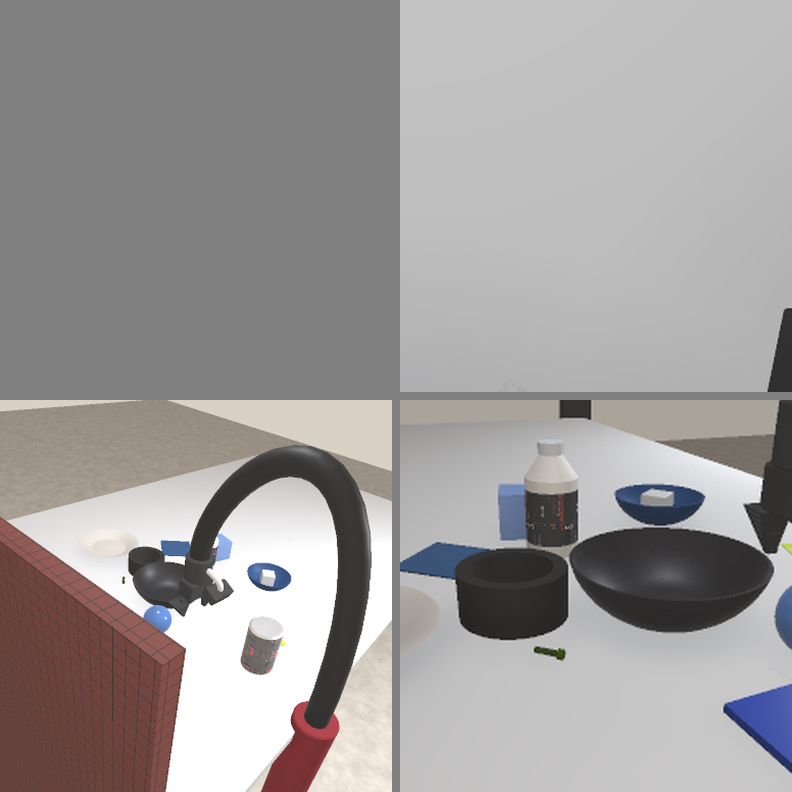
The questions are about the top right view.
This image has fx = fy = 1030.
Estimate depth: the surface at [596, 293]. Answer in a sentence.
From the lens, the surface at [596, 293] is about 149 mm away.
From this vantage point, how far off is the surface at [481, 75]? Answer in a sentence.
From the viewpoint of this photo, the surface at [481, 75] is 131 mm away.
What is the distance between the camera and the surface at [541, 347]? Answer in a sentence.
The surface at [541, 347] is at a depth of 152 mm.
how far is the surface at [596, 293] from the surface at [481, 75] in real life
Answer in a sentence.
The Euclidean distance from the surface at [481, 75] to the surface at [596, 293] measures 37 mm.
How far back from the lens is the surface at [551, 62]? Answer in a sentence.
In this image, the depth of the surface at [551, 62] is roughly 132 mm.
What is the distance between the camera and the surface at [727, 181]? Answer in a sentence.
The surface at [727, 181] has a depth from the camera of 142 mm.
